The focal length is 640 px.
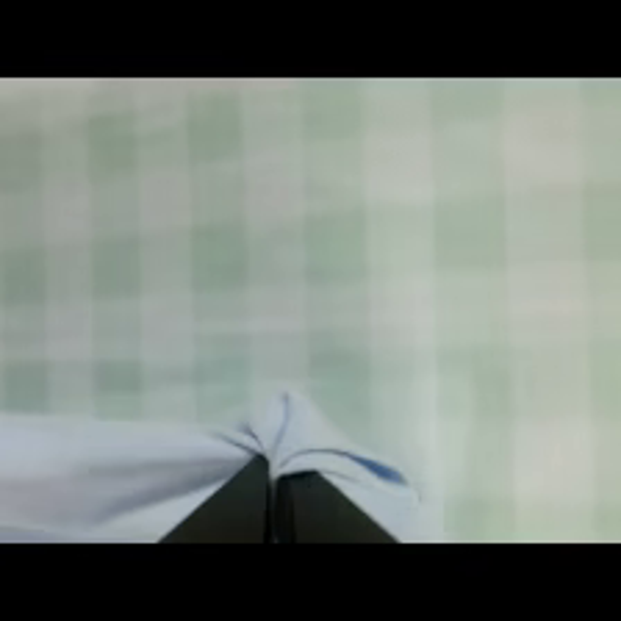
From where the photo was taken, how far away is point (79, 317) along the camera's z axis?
1.470 ft

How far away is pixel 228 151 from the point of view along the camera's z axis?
1.326 ft

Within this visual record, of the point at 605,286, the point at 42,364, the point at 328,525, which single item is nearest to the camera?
the point at 328,525

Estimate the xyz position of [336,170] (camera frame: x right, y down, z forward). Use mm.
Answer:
(40, -105, 380)

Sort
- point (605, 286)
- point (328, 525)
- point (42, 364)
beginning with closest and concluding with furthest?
point (328, 525)
point (605, 286)
point (42, 364)

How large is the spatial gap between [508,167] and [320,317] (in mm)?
134

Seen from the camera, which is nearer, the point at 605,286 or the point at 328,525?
the point at 328,525

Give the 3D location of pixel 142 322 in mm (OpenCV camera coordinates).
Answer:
(-86, -15, 432)

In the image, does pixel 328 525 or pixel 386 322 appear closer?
pixel 328 525

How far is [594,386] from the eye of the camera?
0.34 m

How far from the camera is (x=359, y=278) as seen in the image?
380 millimetres

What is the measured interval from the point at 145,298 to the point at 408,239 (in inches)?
7.03

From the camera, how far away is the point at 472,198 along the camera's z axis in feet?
1.17

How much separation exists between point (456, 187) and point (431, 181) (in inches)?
0.56

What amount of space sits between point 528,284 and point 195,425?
0.720ft

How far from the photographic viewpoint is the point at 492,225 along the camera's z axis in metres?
0.35

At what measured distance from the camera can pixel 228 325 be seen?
410 millimetres

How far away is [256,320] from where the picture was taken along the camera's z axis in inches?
15.91

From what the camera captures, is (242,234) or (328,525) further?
(242,234)

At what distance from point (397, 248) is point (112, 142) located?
209 millimetres

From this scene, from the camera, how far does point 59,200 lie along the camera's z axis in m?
0.45

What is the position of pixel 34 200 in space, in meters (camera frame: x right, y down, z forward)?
(-0.169, -0.104, 0.457)

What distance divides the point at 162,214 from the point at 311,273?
4.43 inches
